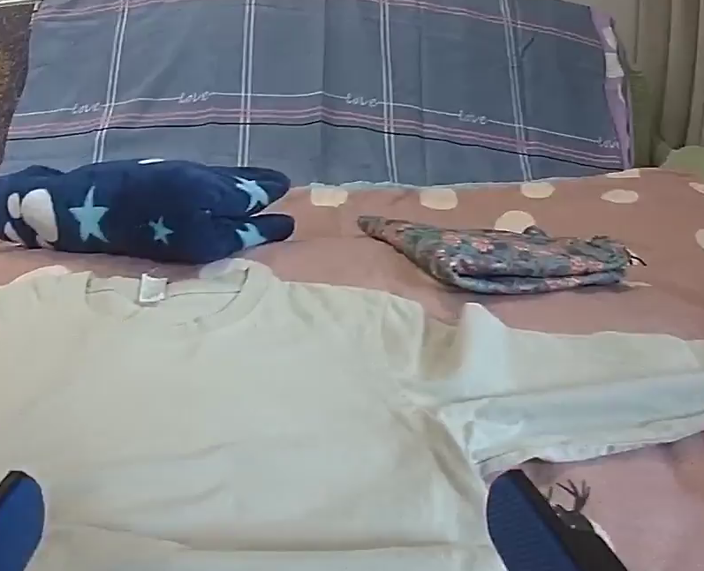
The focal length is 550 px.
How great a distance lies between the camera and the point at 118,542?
0.213 meters

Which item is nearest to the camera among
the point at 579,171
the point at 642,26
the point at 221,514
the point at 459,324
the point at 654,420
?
the point at 221,514

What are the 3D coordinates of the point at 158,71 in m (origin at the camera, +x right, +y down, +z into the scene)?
(-0.414, -0.484, 1.089)

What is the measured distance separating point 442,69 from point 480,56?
0.375ft

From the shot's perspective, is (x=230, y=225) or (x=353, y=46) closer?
(x=230, y=225)

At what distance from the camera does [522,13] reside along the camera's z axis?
122.0cm

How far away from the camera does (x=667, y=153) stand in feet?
4.330

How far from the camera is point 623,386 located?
0.336 meters

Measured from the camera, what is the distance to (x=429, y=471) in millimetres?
288

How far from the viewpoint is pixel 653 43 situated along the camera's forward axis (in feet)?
4.521

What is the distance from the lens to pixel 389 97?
1.142 meters

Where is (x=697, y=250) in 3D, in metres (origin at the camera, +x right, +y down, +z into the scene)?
(0.514, -0.059, 0.682)

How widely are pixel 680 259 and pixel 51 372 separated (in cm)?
75.2

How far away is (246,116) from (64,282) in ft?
2.386

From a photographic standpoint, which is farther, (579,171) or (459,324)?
(579,171)

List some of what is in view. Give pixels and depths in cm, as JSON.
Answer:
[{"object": "pale T-shirt", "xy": [175, 466], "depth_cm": 28.1}]

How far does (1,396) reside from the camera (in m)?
0.313

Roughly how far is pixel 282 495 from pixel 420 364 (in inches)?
5.97
